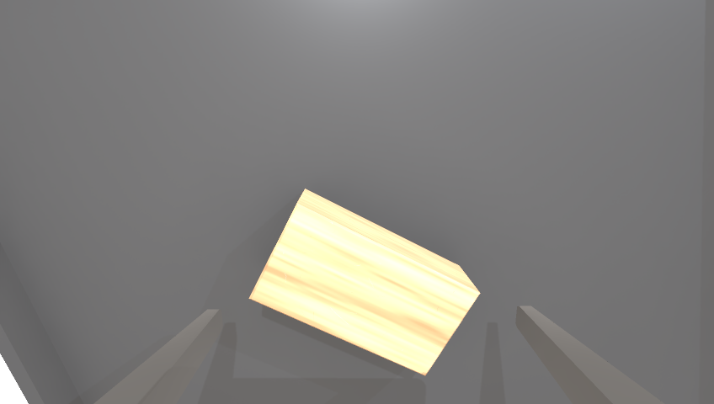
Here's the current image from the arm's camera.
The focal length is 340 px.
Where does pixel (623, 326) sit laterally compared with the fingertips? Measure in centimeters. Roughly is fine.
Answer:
Right: 11 cm.
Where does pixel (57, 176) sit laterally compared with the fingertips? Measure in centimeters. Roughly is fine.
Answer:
Left: 11 cm.
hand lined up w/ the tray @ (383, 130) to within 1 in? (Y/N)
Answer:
N.
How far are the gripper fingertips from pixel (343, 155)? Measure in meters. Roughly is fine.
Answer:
0.06 m.
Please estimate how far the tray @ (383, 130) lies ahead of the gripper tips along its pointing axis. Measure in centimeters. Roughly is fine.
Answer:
2 cm.
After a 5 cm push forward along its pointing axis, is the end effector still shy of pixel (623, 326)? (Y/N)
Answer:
N.
